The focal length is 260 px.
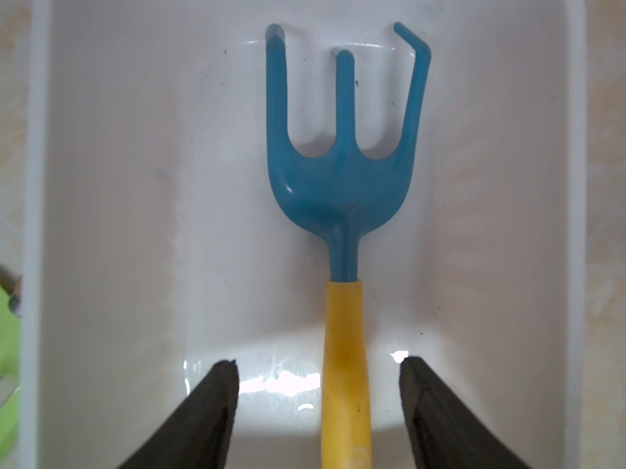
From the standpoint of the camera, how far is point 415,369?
0.090 meters

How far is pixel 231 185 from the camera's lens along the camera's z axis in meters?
0.138

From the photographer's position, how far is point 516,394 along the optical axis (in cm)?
9.3

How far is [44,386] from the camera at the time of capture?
80 mm

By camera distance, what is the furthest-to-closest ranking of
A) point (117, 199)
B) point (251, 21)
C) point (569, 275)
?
point (251, 21)
point (117, 199)
point (569, 275)

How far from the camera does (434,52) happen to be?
4.91 inches

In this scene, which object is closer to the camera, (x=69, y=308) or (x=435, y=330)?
(x=69, y=308)

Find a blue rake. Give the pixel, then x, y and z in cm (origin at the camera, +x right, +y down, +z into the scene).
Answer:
[345, 183], at (1.4, -2.1, 11.2)

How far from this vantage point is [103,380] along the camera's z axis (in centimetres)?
9.7

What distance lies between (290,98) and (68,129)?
3.62 inches

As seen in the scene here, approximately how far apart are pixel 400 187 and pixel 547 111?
0.177 ft

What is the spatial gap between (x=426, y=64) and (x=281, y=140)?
0.259ft

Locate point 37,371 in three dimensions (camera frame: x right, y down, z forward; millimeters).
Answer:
(-81, 38, 79)

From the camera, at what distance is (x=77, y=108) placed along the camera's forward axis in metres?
0.086

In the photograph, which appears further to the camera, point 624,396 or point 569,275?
point 624,396

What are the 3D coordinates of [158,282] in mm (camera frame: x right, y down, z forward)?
(-72, 21, 123)

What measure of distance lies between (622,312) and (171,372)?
246 millimetres

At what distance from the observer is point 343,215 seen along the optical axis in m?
0.110
